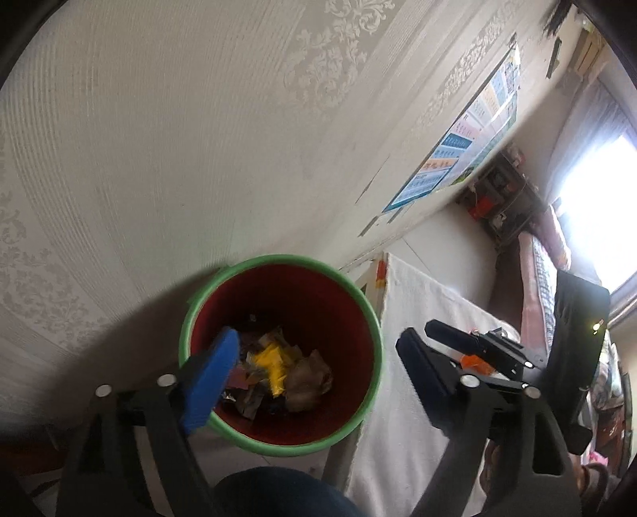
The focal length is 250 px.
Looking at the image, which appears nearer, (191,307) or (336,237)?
(191,307)

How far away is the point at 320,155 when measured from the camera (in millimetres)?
248

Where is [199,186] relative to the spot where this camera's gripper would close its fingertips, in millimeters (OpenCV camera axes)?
(-96, -100, 42)

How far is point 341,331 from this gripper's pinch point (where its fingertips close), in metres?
0.24

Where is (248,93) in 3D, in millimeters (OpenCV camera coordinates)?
(-47, -117, 129)

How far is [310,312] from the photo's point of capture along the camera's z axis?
0.40m

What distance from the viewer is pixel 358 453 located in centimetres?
23.6

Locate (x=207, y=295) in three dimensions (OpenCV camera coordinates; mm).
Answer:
(-128, 31, 260)

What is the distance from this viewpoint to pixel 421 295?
17.24 inches

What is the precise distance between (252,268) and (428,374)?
25.7 cm

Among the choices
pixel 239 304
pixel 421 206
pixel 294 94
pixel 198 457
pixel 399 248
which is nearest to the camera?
pixel 294 94

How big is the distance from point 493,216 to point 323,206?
2.41 meters

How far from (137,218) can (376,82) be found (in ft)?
0.81

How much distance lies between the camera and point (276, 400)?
0.39m

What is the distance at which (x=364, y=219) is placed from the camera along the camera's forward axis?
1.894 feet

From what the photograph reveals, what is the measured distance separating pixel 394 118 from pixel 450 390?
0.31 m

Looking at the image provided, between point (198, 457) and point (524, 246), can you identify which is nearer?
point (198, 457)

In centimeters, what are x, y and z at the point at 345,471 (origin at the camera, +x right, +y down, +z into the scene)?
(3.2, 24.8, 22.0)

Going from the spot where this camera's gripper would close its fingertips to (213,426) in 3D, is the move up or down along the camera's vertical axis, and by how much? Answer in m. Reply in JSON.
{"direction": "down", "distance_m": 0.115}

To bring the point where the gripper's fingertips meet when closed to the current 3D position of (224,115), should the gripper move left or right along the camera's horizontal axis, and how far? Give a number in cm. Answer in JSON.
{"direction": "left", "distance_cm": 6.3}

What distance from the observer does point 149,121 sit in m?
0.10

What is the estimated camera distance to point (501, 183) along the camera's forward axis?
1862mm

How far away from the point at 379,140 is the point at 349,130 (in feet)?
0.26

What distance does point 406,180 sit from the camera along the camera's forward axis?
1.748 ft

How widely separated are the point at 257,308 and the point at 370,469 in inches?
12.03

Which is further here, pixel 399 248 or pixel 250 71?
pixel 399 248

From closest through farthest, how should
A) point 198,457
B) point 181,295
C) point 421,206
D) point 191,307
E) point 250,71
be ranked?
point 250,71
point 191,307
point 181,295
point 198,457
point 421,206
